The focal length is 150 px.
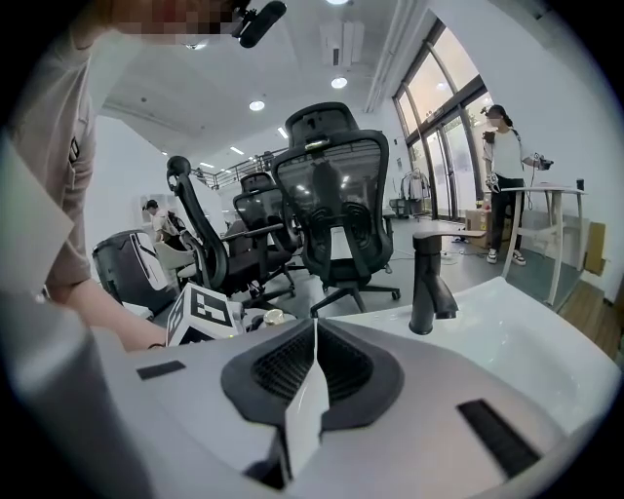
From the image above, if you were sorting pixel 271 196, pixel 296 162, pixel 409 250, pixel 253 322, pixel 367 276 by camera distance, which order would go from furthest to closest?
pixel 409 250 > pixel 271 196 > pixel 367 276 > pixel 296 162 > pixel 253 322

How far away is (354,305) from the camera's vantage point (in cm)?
104.3

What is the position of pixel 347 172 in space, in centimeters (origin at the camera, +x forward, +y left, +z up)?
(57.3, -13.8, 32.0)

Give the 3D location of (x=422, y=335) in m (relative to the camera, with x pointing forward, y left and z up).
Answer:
(0.206, -0.193, -0.157)

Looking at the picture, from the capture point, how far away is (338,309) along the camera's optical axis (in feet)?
3.39

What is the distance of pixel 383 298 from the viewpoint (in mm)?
1073

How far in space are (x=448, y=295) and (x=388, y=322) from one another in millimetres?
151

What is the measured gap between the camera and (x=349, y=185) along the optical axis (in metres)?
0.61

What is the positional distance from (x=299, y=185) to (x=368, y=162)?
319 mm

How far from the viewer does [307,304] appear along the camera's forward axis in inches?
46.89

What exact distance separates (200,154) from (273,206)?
7.94 meters

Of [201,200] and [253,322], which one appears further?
[201,200]

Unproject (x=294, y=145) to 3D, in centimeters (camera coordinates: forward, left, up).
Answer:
(57.9, 8.8, 45.8)

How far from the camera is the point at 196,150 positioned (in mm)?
5286

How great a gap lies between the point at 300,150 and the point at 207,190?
16.393 feet

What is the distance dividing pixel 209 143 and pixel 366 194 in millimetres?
8288

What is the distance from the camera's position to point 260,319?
226 millimetres

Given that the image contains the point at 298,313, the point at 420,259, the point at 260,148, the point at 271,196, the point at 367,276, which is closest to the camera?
the point at 420,259

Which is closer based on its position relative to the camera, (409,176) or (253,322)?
(253,322)

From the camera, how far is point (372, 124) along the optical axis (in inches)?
182.97

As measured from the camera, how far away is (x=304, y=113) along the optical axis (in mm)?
462

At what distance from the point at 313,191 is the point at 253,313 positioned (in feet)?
1.93

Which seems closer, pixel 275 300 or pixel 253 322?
pixel 253 322
